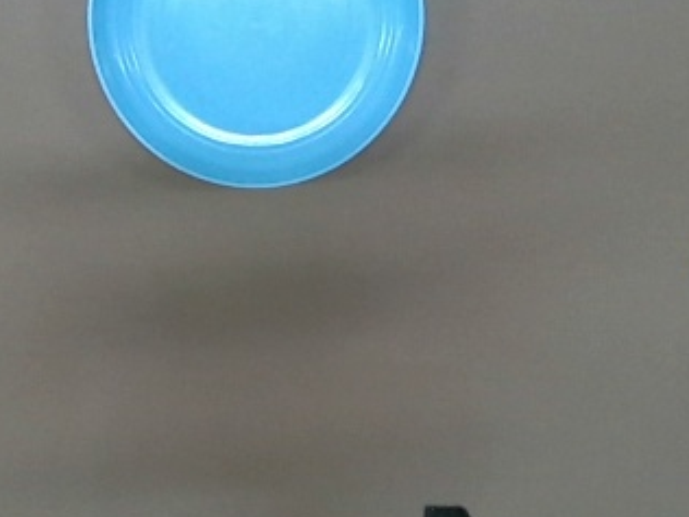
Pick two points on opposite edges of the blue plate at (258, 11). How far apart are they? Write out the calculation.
True size ≈ 19.6 cm
Edge pixels: (88, 17), (421, 17)
Size in the image = 421 - 88 = 333 px
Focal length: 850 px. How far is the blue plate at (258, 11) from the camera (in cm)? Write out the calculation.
Depth = focal length × true size / size in the image = 850 × 19.6 / 333 = 50.0 cm
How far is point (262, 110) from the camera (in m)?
0.526
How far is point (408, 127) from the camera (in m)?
0.533
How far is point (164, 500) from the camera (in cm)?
60.5
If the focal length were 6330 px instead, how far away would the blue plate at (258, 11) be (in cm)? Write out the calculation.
Depth = focal length × true size / size in the image = 6330 × 19.6 / 333 = 372.6 cm
